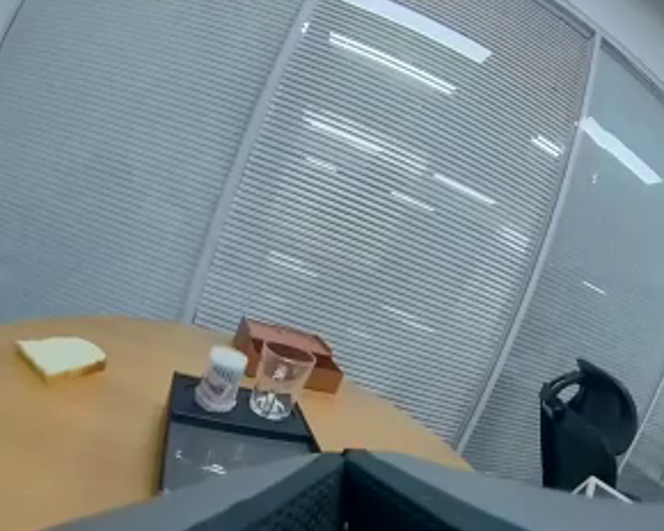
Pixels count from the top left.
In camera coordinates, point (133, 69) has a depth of 97.2 cm.
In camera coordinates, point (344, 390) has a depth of 89.8 cm.
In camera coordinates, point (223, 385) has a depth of 42.6 cm.
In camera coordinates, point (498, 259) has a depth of 116.6 cm.
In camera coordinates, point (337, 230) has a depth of 109.0 cm.
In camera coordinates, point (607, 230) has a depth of 121.9 cm.
